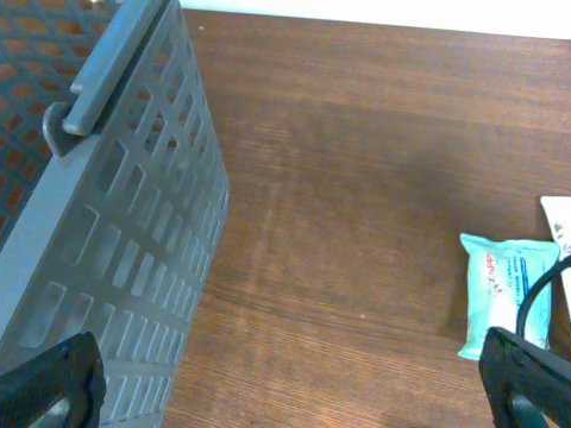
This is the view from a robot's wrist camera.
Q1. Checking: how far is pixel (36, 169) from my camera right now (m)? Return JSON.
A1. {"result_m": 0.448}

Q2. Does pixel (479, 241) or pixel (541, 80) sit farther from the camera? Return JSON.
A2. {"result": "pixel (541, 80)"}

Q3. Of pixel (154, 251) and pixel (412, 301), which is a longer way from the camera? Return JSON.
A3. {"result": "pixel (412, 301)"}

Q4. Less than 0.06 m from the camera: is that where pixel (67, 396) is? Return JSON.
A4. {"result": false}

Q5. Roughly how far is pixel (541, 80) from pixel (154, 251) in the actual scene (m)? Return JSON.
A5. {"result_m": 0.485}

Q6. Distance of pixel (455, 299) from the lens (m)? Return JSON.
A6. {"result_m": 0.367}

